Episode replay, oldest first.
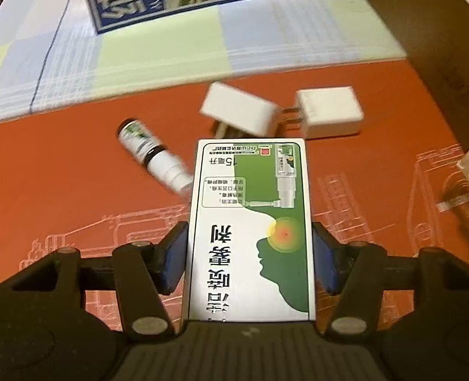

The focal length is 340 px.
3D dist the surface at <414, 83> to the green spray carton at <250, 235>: 0.302 m
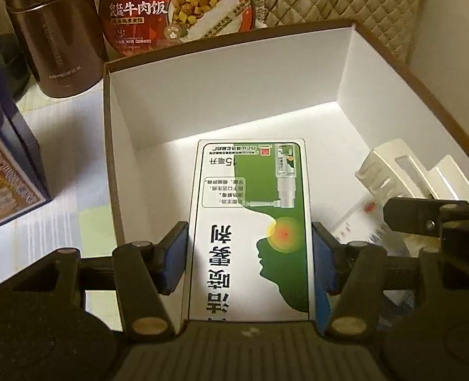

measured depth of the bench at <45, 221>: 0.307 m
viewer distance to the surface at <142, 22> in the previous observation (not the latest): 0.373 m
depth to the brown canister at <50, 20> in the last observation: 0.317 m
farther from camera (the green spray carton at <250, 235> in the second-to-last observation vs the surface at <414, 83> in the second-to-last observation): The surface at <414, 83> in the second-to-last observation
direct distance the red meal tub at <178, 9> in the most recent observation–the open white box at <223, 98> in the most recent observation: 0.157 m
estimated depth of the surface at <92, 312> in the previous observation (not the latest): 0.219 m
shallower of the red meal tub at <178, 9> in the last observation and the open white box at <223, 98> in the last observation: The open white box
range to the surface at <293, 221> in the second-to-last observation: 0.141 m
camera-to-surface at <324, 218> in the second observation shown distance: 0.307 m
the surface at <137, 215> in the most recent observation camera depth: 0.251 m
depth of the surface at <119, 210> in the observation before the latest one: 0.260 m
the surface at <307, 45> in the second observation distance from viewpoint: 0.301 m
